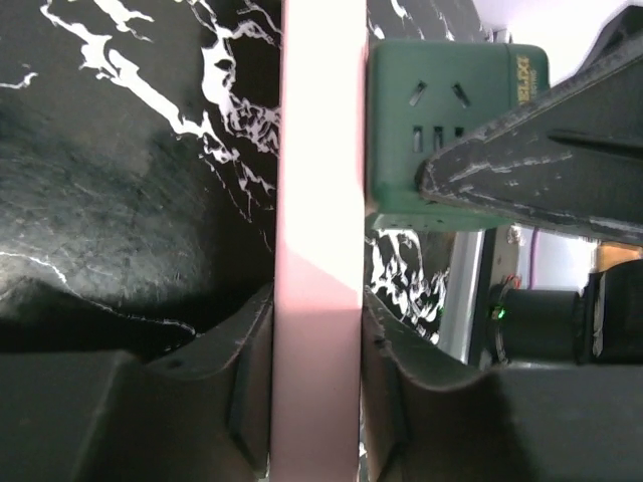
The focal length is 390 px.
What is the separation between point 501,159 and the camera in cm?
10.8

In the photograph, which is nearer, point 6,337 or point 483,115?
point 6,337

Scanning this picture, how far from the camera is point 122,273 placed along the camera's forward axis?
0.112m

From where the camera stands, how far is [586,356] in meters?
0.265

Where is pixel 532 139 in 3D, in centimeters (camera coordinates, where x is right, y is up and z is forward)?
(5.7, 2.9, 10.6)

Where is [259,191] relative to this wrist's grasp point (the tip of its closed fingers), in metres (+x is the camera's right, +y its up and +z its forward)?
(-0.023, 0.040, 0.003)

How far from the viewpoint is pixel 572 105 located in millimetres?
103

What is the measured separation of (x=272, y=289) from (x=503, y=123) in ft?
0.284

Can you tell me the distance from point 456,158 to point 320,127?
0.139 ft

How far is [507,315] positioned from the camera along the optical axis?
0.999 ft

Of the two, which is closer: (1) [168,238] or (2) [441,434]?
(2) [441,434]

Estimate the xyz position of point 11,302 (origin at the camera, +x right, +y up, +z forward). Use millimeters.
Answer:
(-75, -14, 93)

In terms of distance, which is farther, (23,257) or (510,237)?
(510,237)

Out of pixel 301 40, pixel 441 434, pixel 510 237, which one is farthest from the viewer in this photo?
pixel 510 237

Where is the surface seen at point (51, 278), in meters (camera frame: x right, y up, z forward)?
(-0.069, -0.009, 0.099)

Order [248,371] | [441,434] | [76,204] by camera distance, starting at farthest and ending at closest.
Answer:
[76,204] > [248,371] > [441,434]

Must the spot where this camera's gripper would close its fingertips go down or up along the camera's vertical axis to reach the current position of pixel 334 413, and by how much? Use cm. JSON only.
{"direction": "down", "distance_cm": 3.1}

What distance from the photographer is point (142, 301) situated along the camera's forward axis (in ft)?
0.383

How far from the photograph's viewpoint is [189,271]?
0.129 metres

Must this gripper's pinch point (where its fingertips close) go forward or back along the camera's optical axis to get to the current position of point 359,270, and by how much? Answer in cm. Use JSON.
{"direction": "back", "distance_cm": 2.8}

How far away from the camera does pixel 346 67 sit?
0.126m

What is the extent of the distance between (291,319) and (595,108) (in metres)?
0.101

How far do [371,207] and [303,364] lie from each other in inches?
2.08

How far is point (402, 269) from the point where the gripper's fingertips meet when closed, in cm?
9.8

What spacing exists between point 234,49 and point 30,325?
0.369 feet

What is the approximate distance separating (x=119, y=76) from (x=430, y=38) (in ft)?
0.758

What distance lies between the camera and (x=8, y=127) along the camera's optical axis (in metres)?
0.094
